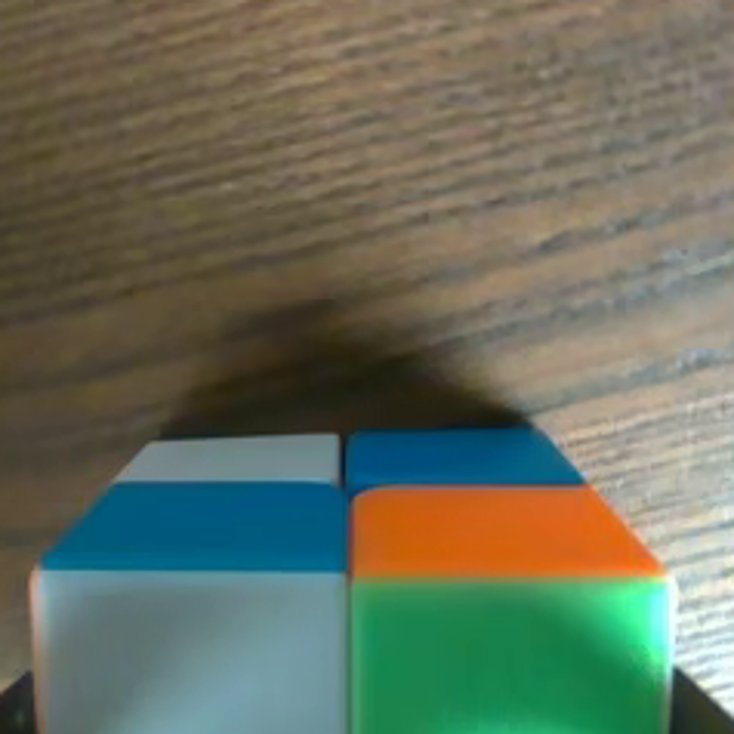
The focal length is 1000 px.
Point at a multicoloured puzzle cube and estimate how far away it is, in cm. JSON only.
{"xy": [353, 621], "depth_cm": 7.9}
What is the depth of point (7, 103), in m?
0.12
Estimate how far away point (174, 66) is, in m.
0.12
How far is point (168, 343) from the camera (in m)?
0.12
